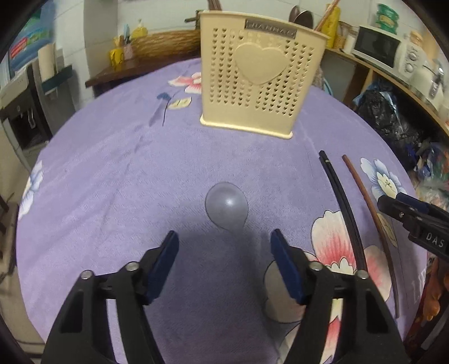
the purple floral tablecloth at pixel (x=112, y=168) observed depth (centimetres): 16.4
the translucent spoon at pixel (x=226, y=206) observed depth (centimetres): 15.1
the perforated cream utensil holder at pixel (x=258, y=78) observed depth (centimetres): 16.1
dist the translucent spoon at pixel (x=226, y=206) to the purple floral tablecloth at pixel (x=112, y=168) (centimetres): 13.5
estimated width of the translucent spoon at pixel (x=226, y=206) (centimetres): 4.0
